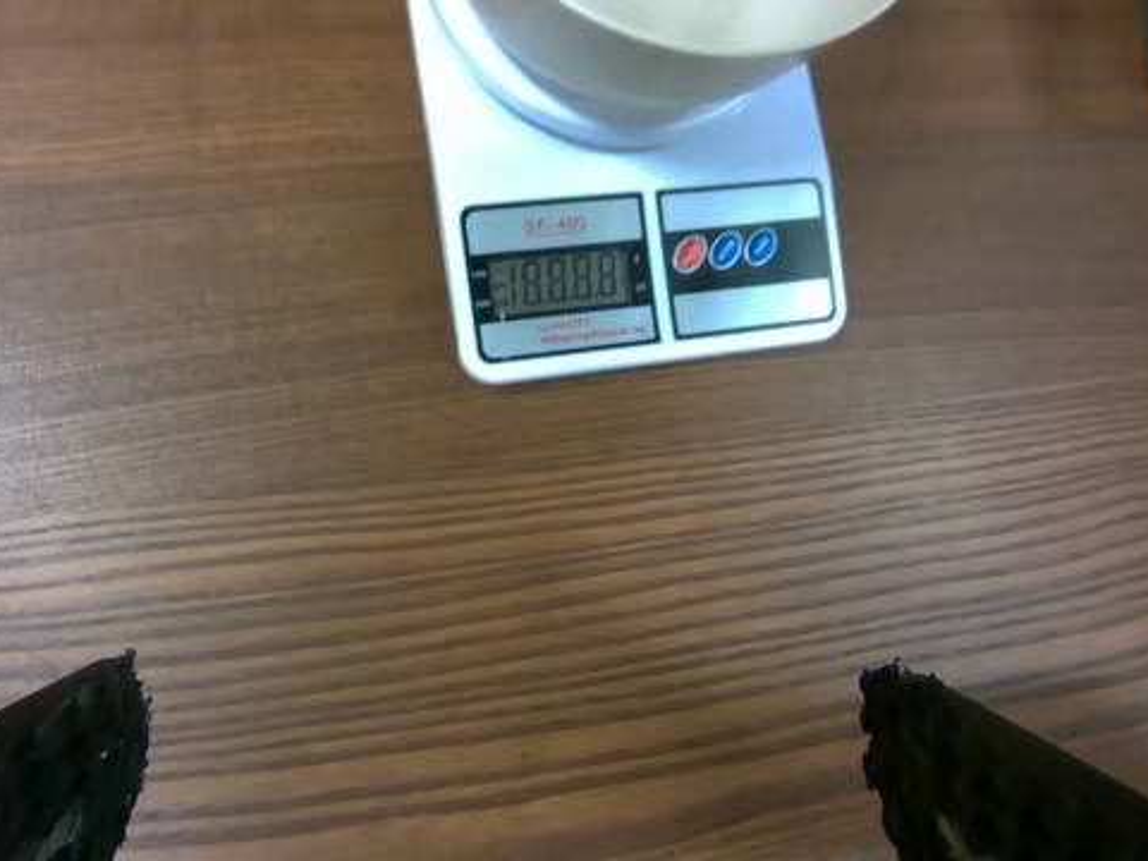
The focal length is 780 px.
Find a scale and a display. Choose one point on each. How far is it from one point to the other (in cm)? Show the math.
Scale: at (642, 237), depth ~ 28.5 cm
Display: at (577, 278), depth ~ 28.0 cm
Gap in the image plane ~ 2.9 cm
Depth gap = 28.5 - 28.0 = 0.5 cm
Straight-line distance = sqrt(gap in the image plane**2 + depth gap**2) = sqrt(2.9**2 + 0.5**2) = 2.9 cm
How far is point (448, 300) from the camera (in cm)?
29.1
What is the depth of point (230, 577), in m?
0.268
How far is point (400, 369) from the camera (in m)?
0.285
